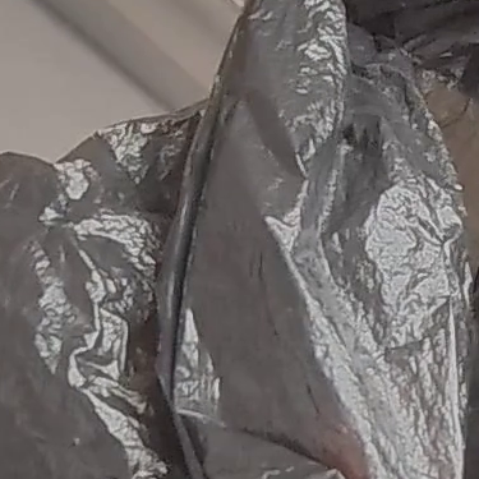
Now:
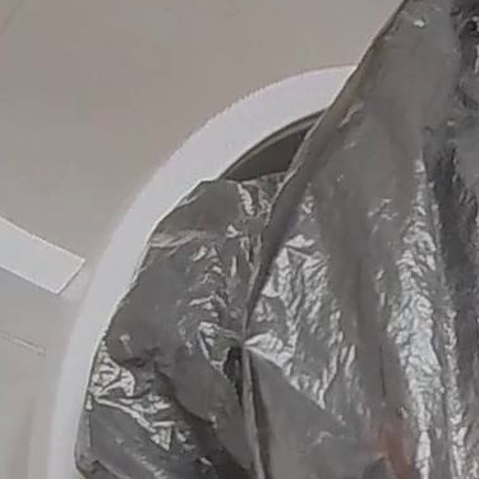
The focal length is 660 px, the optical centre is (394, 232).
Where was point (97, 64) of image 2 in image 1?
out of view
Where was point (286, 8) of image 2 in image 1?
out of view
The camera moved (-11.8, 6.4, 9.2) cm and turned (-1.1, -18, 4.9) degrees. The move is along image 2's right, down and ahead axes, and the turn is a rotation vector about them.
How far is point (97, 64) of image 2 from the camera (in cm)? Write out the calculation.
Same point in image 1: out of view, so can't triangulate
Depth by eye ~ 39.9 cm
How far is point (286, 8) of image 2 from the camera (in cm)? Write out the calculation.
Same point in image 1: out of view, so can't triangulate
Depth by eye ~ 52.8 cm
